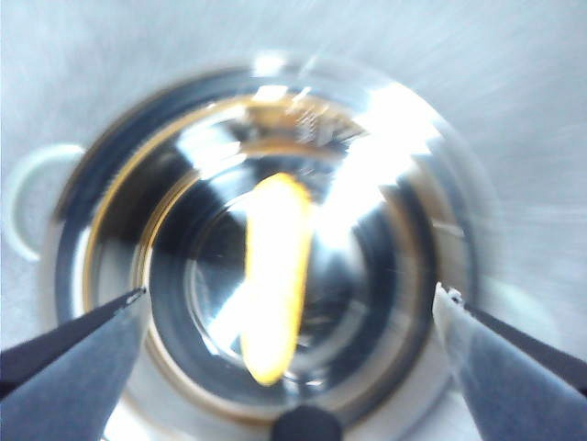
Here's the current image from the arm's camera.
1. Range to the corn at (275,276)? Round it. Tell me briefly.
The depth is 26 cm.
2. Estimate how far from the lens the spot at (355,362) is. Round it. Tell me briefly.
Somewhere near 31 cm.
3. Which one is more distant from the lens: the spot at (153,226) or the pot at (353,243)? Tell me briefly.
The pot at (353,243) is the farther one.
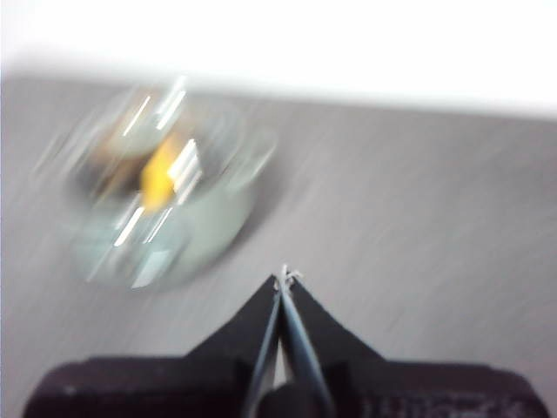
4. Range to the spot at (330,44)? Round it. Tell me briefly.
The depth is 81 cm.
5. Estimate how far from the lens the blurred pot at (161,210) is. Round it. Tell me briefly.
Somewhere near 45 cm.
6. Which one is more distant from the lens: the spot at (446,169) or the corn at (159,177)? Tell me briefly.
The spot at (446,169) is the farther one.
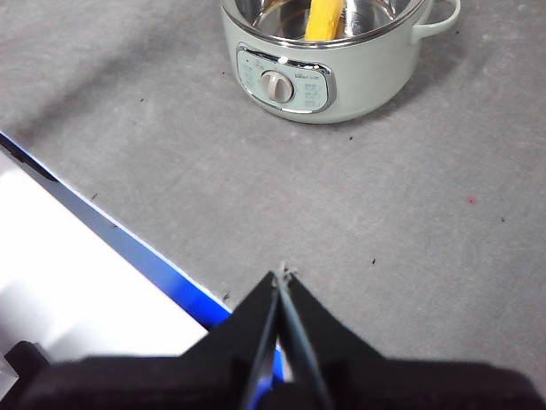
7. Range to the corn at (325,14)? Round it. Tell me briefly.
The depth is 49 cm.
8. Estimate how far from the lens the spot at (267,375) is. Round it. Tell me briefly.
Somewhere near 11 cm.
9. Which one is more distant from the lens: the spot at (49,88) or the spot at (291,299)? Tell me briefly.
The spot at (49,88) is the farther one.
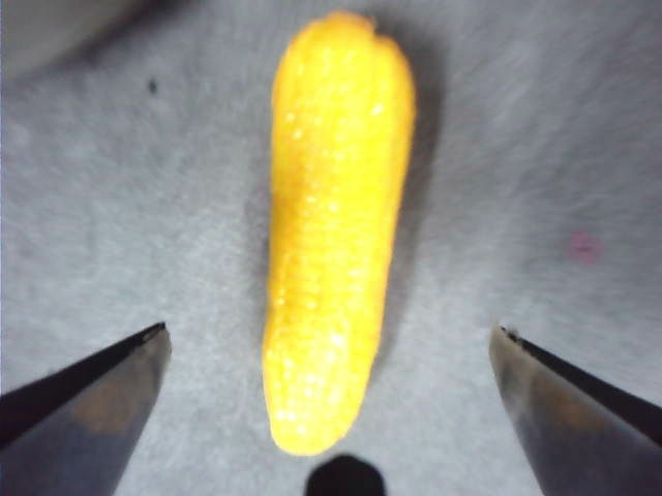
10. Range to the grey worktop at (539,165)? Round it. Tell me briefly.
The depth is 16 cm.
11. Estimate how far from the lens the spot at (218,30) is. Round it. Tell me briefly.
Somewhere near 17 cm.
12. Which one is more distant from the lens: the corn at (333,233) or the spot at (495,405)? Tell me briefly.
The spot at (495,405) is the farther one.
